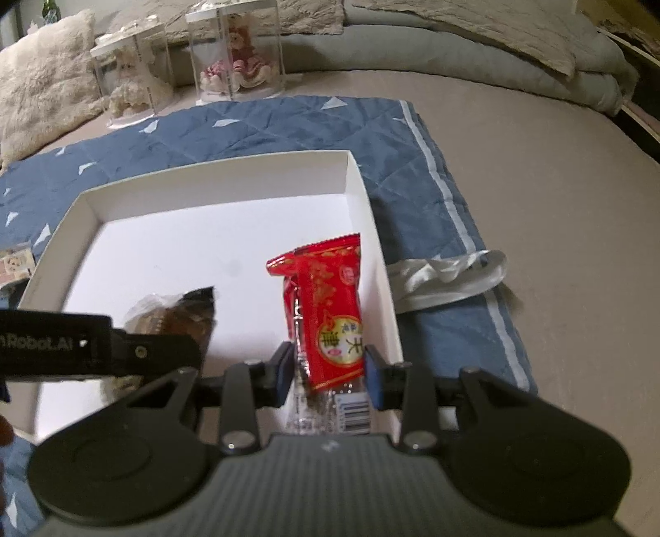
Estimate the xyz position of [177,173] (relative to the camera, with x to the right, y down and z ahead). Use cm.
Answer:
(-16.1, -11.3, 27.9)

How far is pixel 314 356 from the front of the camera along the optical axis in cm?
13.5

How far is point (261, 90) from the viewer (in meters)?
0.526

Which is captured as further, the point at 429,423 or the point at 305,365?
the point at 305,365

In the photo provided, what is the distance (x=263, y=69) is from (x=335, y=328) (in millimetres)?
589

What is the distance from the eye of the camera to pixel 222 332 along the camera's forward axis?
224 mm

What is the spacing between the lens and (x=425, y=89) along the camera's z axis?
57.7cm

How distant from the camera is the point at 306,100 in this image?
1.497ft

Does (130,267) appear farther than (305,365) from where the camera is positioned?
Yes

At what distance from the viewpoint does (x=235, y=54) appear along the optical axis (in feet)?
1.460

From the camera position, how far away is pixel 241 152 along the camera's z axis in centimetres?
37.0

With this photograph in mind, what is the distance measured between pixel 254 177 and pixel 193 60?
60.3 centimetres

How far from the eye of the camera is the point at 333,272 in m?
0.155

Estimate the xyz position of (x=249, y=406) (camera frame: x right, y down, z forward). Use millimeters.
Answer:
(-20, 31, 71)

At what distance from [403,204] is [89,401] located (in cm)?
36.0

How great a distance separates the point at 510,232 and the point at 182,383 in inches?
13.76

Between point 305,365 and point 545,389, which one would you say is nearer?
point 305,365

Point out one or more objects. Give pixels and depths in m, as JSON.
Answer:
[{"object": "crumpled white wrapper", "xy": [450, 277], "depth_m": 0.240}, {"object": "blue quilted mat", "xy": [256, 124], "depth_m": 0.409}, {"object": "white tray", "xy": [363, 194], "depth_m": 0.243}, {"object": "red snack pack", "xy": [330, 318], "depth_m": 0.144}]
